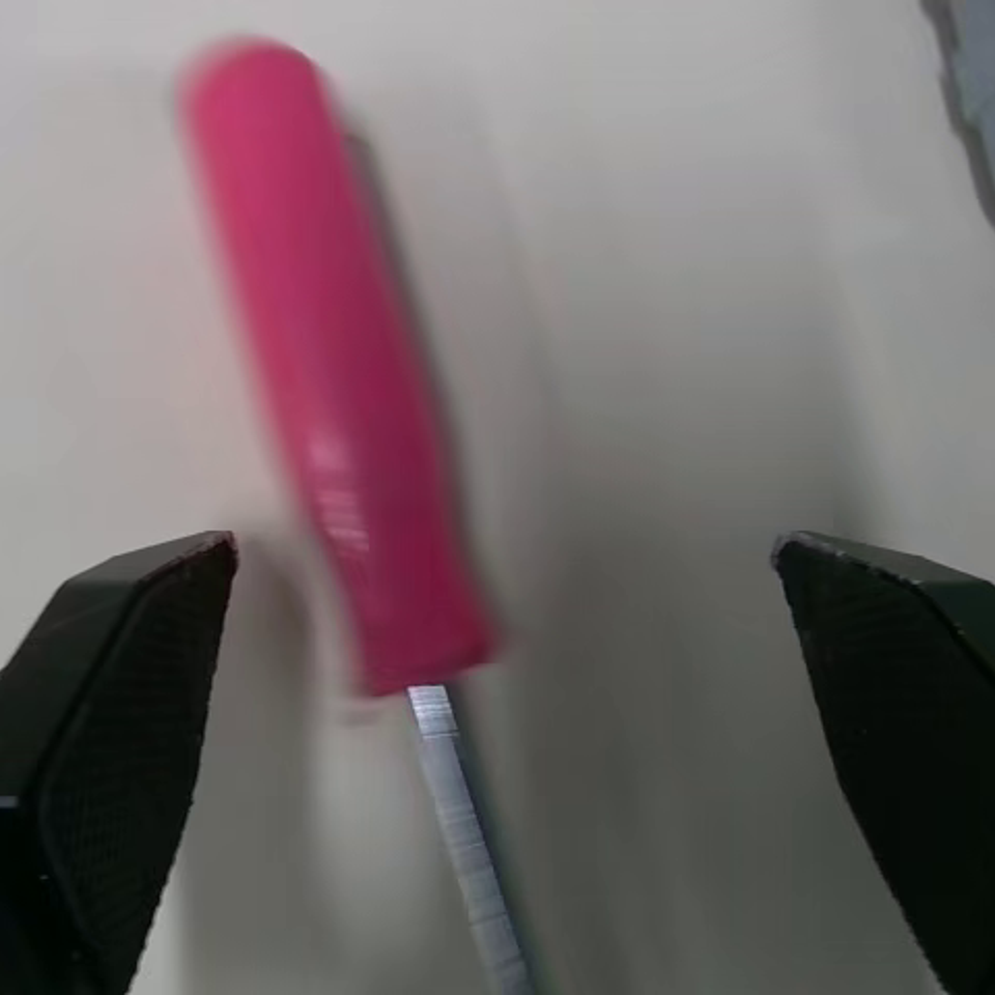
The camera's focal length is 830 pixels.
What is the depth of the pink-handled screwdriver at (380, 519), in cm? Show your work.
Actual size ≈ 1.7 cm
Edges: (321, 538), (450, 498)
Size in the image = √((450 − 321)² + (538 − 498)²) = 135 px
Distance from the camera = focal length × actual size / size in the image = 830 × 1.7 / 135 = 10.5 cm
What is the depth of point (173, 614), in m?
0.079
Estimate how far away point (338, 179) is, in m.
0.103
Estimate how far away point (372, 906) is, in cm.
9.9
